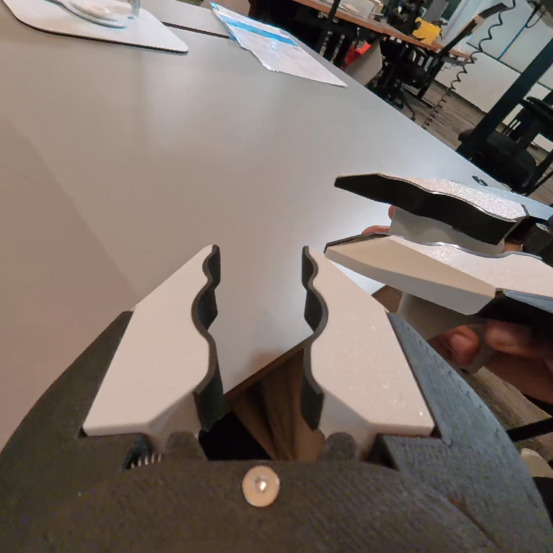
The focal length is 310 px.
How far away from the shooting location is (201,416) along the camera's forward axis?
7.0 centimetres

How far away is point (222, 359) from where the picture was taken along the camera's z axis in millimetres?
181

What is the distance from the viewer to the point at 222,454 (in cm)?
16.8

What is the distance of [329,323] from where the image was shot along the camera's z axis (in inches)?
3.54

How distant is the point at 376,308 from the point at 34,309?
0.562 feet

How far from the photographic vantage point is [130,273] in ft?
0.636

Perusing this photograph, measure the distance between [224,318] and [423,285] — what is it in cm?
12.1

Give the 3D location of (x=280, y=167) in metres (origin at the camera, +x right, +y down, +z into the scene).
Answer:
(0.004, -0.127, 0.357)

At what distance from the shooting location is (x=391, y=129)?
62.4cm

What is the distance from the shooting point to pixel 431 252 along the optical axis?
12.8 cm

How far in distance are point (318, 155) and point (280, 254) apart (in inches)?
8.62

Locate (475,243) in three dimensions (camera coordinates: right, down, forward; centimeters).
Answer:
(11.4, -1.9, 18.0)

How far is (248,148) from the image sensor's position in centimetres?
35.9

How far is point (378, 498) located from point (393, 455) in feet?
0.039

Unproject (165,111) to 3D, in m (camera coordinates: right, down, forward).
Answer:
(-0.126, -0.186, 0.341)

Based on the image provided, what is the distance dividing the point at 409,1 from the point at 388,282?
166.33 inches

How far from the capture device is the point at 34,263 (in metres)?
0.174

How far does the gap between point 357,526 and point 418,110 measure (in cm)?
526.3
